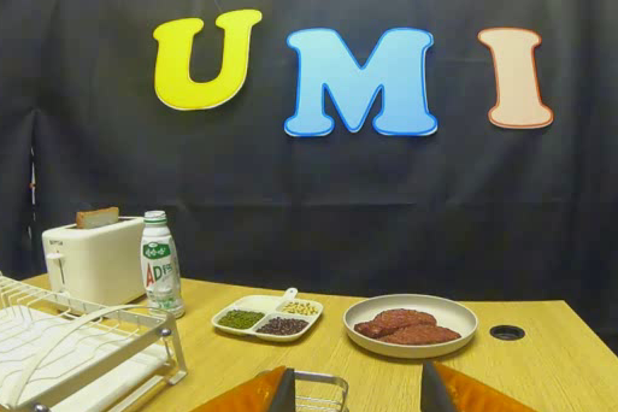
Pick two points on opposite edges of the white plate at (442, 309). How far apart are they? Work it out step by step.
True size ≈ 19.8 cm
Edges: (343, 326), (477, 326)
Apparent size = 477 − 343 = 134 px
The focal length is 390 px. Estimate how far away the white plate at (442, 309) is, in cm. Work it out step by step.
Depth = focal length × true size / apparent size = 390 × 19.8 / 134 = 57.6 cm
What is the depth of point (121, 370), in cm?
37.0
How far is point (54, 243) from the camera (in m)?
0.49
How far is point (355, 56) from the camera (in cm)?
85.0
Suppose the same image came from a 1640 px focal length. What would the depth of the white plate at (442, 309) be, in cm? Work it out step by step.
Depth = focal length × true size / apparent size = 1640 × 19.8 / 134 = 242.3 cm
